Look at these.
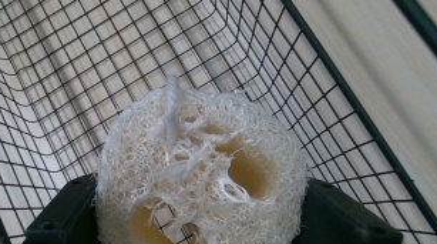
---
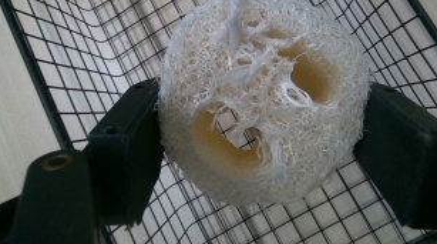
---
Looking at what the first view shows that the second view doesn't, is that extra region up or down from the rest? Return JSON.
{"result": "up"}
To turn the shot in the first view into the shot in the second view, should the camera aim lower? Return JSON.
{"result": "yes"}
